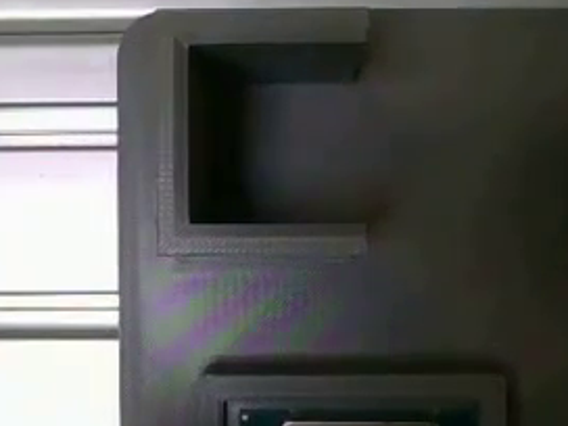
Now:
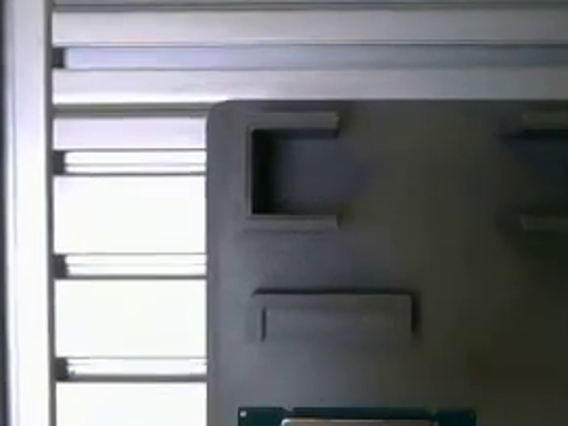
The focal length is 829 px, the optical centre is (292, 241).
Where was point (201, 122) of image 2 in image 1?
[109, 54]
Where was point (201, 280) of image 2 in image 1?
[112, 336]
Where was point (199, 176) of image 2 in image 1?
[107, 152]
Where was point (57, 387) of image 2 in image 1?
out of view
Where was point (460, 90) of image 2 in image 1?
out of view
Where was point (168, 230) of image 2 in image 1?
[52, 247]
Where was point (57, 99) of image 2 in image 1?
out of view
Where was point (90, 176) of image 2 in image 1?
out of view
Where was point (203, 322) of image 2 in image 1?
[116, 410]
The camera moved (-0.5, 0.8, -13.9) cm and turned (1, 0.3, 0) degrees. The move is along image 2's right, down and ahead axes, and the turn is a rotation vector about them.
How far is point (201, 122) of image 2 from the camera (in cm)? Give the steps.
Same point in image 1: (109, 54)
Lens distortion: small
Corrected for the turn = (109, 54) rotated by (-1, -0.3, 0) degrees = (105, 69)
Disparity in x = 105 − 201 = -96 px
Pixels from centre = 105 − 292 = -187 px
Depth = (focal length × move right − pixels from centre × move ahead) / disparity = (829 × (-0.5) − (-187) × (-13.9)) / (-96) = (-414.5 − 2599.3) / (-96) = -3013.8 / (-96) = 31.4 cm
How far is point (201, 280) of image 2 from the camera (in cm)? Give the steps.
Same point in image 1: (112, 336)
Lens distortion: small
Corrected for the turn = (112, 336) rotated by (-1, -0.3, 0) degrees = (107, 351)
Disparity in x = 107 − 201 = -94 px
Pixels from centre = 107 − 292 = -185 px
Depth = (focal length × move right − pixels from centre × move ahead) / disparity = (829 × (-0.5) − (-185) × (-13.9)) / (-94) = (-414.5 − 2571.5) / (-94) = -2986 / (-94) = 31.8 cm
